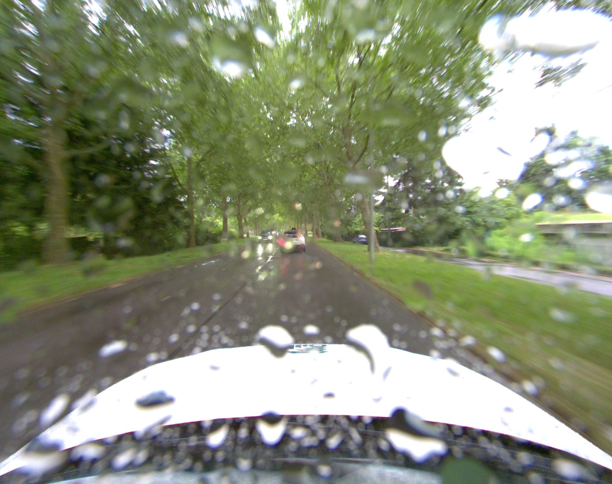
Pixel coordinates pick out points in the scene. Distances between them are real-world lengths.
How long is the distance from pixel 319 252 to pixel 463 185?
55.6ft

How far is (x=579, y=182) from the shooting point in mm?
34376

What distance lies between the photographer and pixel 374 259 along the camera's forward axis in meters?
14.3

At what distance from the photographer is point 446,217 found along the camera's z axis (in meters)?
28.9

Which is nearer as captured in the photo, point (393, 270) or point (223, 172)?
point (393, 270)

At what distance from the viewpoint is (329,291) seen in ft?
25.3

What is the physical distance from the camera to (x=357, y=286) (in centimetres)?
839

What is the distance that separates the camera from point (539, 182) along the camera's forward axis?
38123 millimetres

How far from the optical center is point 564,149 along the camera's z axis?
118 feet

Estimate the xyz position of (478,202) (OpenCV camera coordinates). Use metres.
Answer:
(16.09, -3.63, 29.17)

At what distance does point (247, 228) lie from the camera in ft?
225

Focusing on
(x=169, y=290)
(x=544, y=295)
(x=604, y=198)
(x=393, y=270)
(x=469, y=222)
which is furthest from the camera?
(x=604, y=198)

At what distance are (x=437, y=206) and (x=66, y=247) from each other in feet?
85.9

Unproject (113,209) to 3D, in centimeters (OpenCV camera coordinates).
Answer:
(-1362, -222, 2118)

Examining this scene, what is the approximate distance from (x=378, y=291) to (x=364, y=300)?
1.16 metres

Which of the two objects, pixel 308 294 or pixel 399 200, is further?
pixel 399 200

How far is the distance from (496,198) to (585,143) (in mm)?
15793

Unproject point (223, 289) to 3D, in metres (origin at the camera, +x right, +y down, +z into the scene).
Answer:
(-2.17, 1.22, 8.04)

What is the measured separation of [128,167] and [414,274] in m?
24.2

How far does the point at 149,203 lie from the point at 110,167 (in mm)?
4383

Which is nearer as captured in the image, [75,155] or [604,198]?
[75,155]

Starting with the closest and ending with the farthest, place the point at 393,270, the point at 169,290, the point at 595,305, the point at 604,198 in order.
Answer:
1. the point at 595,305
2. the point at 169,290
3. the point at 393,270
4. the point at 604,198

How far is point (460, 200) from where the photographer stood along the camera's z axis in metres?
29.5
